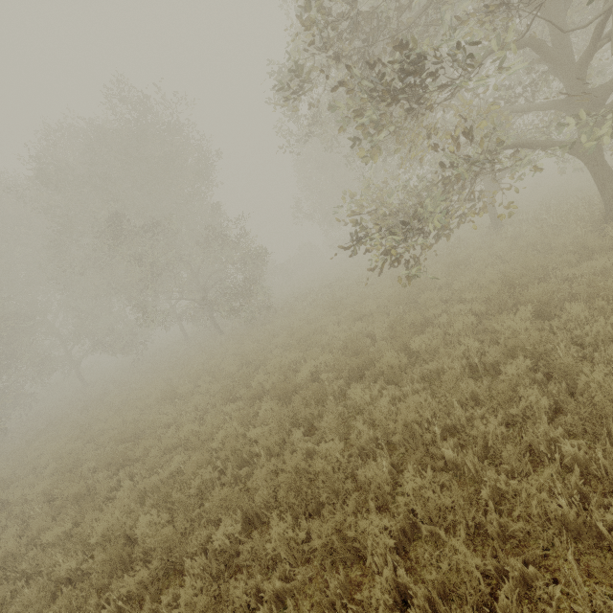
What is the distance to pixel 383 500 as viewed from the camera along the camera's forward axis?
395 centimetres

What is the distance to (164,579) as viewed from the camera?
13.9 ft

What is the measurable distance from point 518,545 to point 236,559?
3.27m

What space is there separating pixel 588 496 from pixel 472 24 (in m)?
7.67

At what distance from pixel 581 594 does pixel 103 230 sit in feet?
61.6

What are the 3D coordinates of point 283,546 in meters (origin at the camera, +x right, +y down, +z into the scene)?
(-0.28, 2.84, 3.63)

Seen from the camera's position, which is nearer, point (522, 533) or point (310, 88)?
point (522, 533)

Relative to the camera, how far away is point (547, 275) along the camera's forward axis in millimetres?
7750

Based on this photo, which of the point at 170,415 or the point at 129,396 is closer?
the point at 170,415

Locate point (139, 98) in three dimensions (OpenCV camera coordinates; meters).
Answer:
(-8.50, -10.60, 15.59)

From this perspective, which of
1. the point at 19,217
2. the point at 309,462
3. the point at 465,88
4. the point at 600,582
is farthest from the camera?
the point at 19,217

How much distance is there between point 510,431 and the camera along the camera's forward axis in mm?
4148

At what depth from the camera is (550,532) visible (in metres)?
2.79

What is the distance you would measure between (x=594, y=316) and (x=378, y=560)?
17.0 ft

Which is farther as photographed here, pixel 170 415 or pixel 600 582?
pixel 170 415

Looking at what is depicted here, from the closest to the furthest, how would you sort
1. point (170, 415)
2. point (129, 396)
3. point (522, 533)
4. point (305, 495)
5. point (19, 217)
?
point (522, 533), point (305, 495), point (170, 415), point (129, 396), point (19, 217)

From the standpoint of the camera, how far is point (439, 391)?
18.2 ft

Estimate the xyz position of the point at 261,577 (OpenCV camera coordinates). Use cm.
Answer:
(-52, 317, 359)

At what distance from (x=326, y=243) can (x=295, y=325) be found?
3202 centimetres

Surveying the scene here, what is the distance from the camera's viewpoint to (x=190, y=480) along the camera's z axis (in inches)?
223

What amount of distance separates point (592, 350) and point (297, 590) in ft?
16.8

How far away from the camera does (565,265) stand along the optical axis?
24.4ft

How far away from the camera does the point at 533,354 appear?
16.3 ft
